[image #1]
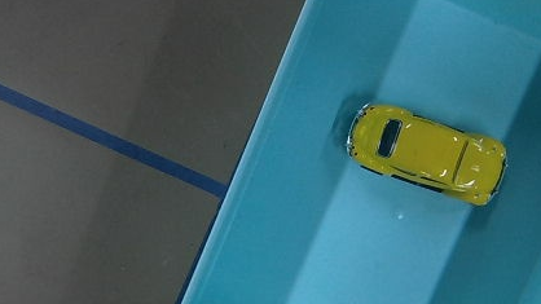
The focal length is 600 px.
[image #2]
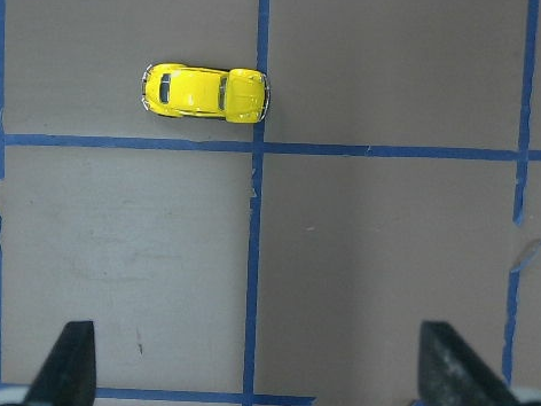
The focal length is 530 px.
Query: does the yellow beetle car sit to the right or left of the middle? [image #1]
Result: right
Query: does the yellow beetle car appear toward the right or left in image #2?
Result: left
